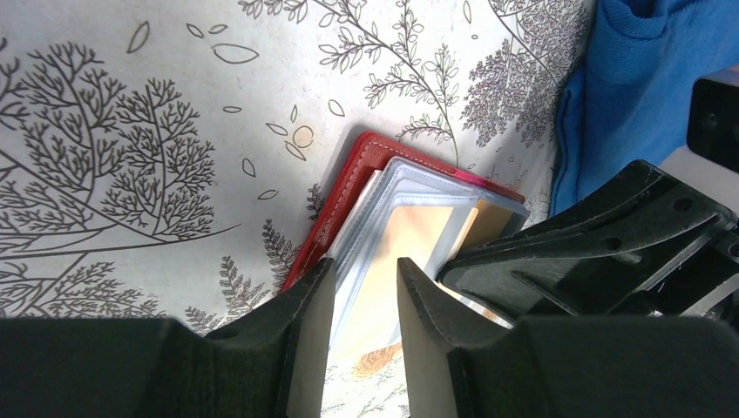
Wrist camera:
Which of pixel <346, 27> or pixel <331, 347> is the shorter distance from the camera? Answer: pixel <346, 27>
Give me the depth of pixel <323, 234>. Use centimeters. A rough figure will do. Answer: 14cm
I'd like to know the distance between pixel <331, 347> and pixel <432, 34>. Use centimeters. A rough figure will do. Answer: 14cm
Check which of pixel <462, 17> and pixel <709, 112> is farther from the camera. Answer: pixel <709, 112>
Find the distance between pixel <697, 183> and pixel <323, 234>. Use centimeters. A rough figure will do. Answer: 19cm
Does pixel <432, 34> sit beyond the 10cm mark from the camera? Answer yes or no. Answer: yes
